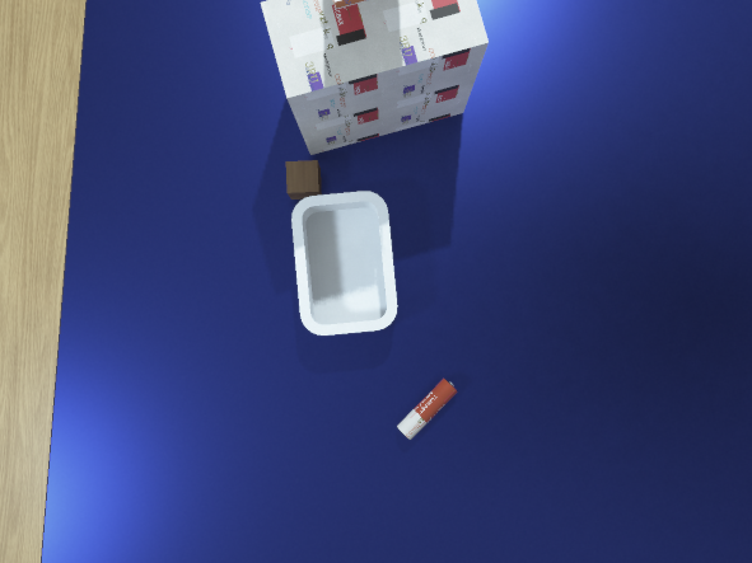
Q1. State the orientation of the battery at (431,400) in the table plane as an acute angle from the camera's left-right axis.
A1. 45 degrees.

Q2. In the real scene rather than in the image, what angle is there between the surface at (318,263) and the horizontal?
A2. 0 degrees.

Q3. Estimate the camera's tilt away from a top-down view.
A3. 5 degrees.

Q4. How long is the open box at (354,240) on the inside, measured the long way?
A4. 0.09 meters.

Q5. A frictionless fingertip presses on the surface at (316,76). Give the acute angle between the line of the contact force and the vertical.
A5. 0 degrees.

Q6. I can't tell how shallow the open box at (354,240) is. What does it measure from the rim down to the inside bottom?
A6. 0.02 meters.

